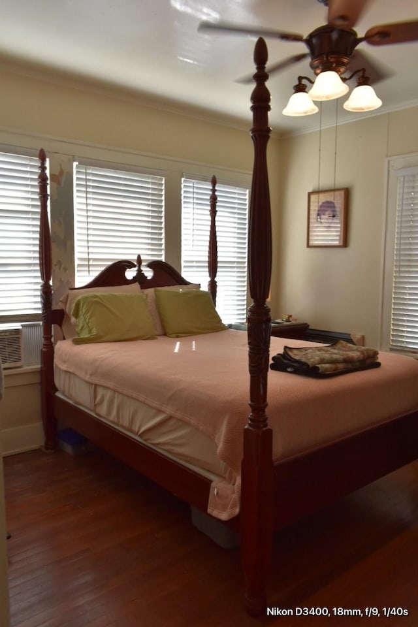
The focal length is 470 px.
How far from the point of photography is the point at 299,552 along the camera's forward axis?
212 cm

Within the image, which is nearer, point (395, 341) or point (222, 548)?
point (222, 548)

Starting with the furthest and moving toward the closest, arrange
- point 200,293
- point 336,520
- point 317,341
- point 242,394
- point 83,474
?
point 317,341 > point 200,293 > point 83,474 > point 336,520 > point 242,394

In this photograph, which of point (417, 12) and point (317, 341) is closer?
point (417, 12)

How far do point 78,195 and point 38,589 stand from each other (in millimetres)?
2619

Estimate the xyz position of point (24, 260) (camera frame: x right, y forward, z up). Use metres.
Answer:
(-1.31, 3.29, 0.38)

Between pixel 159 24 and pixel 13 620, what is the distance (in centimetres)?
291

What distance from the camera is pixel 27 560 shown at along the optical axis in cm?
206

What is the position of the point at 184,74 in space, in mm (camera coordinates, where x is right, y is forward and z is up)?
(-173, 3285, 1685)

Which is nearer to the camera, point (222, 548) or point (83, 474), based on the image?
point (222, 548)

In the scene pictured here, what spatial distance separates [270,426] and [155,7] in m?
2.19

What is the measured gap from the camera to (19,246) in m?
3.27

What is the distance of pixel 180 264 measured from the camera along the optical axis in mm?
4160

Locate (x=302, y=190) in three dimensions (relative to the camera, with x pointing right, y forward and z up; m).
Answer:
(0.94, 4.68, 1.24)

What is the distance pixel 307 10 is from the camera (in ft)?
7.99

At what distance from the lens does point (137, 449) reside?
2336 millimetres

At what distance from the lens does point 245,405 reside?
181cm

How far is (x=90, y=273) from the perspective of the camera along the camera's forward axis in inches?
143

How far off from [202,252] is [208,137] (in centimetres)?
106

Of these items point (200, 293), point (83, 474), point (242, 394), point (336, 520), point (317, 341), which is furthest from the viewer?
point (317, 341)

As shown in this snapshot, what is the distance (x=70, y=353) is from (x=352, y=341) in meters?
2.50

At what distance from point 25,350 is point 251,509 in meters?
2.23

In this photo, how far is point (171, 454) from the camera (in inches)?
83.7
